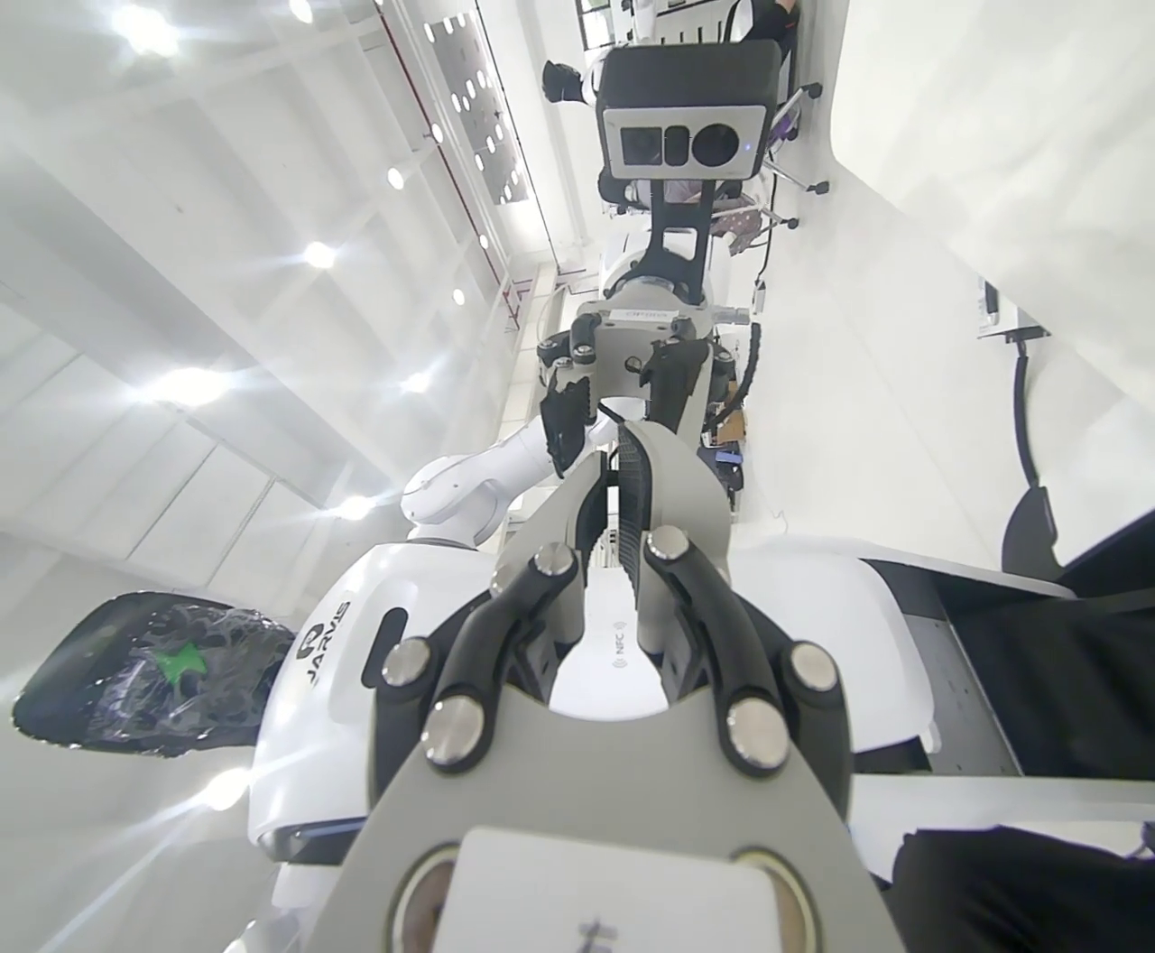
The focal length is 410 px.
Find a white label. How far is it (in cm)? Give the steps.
Pixel: (519, 892)
Opposite edges: (449, 890), (772, 890)
Apparent size = 772 - 449 = 323 px
Actual size ≈ 3.7 cm
Depth = focal length * actual size / apparent size = 410 * 3.7 / 323 = 4.7 cm
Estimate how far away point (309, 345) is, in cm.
426.2
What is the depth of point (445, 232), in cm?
611.2
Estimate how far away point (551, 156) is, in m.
6.129
